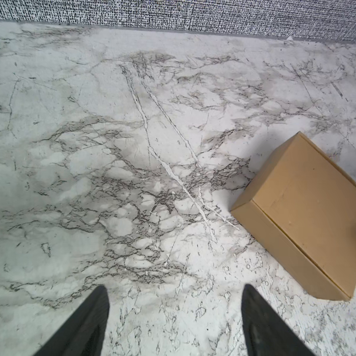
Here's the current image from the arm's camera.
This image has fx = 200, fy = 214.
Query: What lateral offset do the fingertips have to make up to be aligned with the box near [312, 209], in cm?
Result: 17.3 cm right
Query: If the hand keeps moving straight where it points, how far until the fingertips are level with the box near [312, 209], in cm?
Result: approximately 14.2 cm
